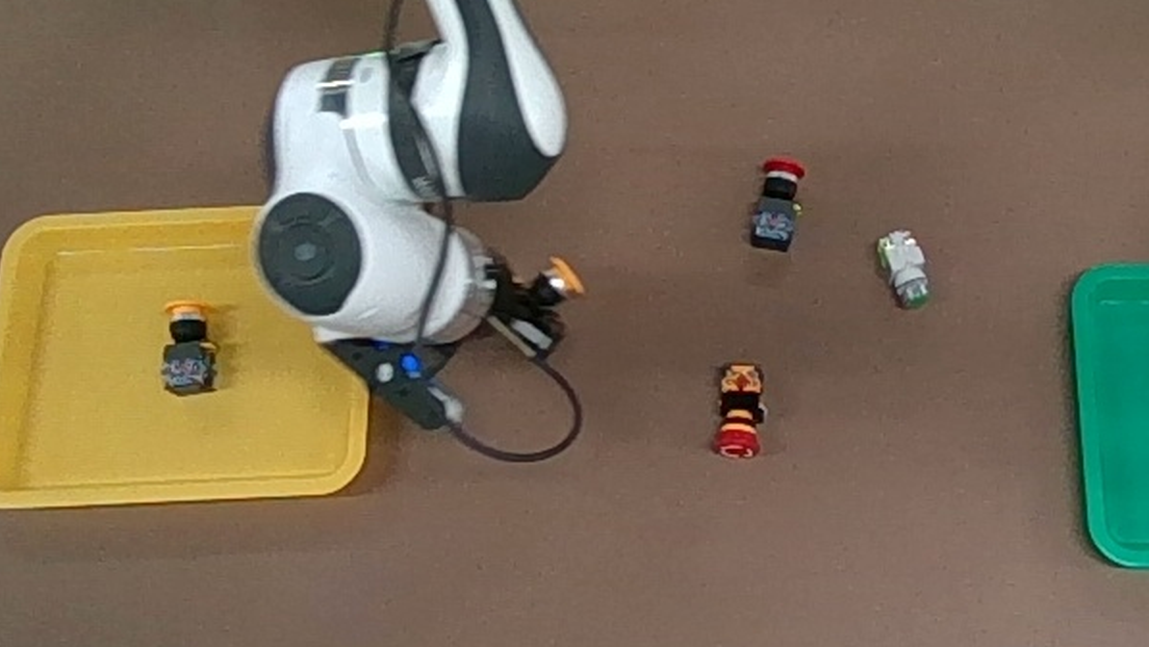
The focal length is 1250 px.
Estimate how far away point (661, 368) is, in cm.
110.1
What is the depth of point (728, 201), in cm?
114.9
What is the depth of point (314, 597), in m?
1.04
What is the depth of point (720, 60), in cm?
119.6
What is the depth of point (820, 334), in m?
1.11
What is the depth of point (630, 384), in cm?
109.7
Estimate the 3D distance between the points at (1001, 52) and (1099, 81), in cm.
9.6
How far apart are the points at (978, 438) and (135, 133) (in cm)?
82.3
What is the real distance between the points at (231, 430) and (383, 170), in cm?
42.3
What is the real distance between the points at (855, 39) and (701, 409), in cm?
39.5
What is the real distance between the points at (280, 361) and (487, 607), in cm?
28.7
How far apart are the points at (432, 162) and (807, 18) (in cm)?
55.7
